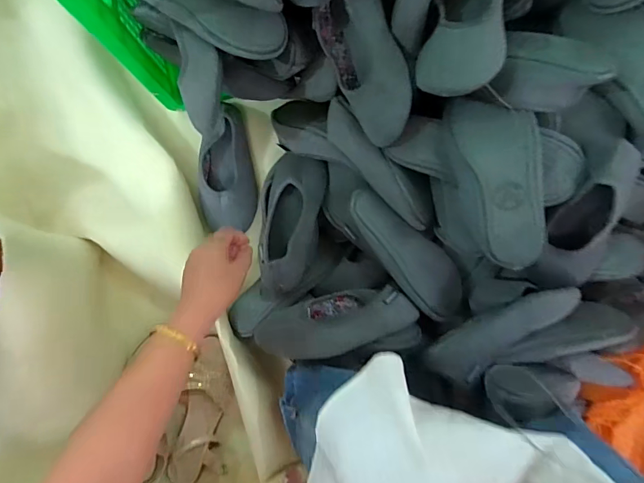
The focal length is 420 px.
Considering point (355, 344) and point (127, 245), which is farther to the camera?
point (127, 245)

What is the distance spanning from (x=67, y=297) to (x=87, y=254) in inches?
3.29

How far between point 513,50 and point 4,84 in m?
0.886

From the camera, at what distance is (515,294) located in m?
0.663

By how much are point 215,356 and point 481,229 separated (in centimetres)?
48.4

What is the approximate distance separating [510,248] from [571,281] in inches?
7.68

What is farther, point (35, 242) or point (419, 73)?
point (35, 242)

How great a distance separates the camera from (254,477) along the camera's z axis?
708 millimetres

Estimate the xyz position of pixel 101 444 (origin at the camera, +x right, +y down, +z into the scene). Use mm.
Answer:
(-174, 159, 326)

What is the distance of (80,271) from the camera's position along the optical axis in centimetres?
65.2

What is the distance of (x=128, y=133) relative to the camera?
0.718m

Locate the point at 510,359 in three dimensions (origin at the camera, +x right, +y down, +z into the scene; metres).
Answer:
(0.254, 0.159, 0.602)

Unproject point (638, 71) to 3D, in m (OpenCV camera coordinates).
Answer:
(0.380, -0.207, 0.530)

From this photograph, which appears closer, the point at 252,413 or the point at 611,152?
the point at 611,152

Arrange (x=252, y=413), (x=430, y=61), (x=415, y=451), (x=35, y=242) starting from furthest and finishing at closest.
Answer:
(x=252, y=413) > (x=35, y=242) > (x=430, y=61) > (x=415, y=451)

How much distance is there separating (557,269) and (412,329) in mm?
228

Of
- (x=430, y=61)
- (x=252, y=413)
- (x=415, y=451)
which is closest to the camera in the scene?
(x=415, y=451)

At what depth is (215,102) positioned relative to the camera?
526 mm

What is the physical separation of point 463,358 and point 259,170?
1.503 feet

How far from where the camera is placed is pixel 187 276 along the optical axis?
1.609ft

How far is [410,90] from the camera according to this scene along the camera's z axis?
1.710 feet

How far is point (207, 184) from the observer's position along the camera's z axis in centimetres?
73.8

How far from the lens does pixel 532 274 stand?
0.656 meters
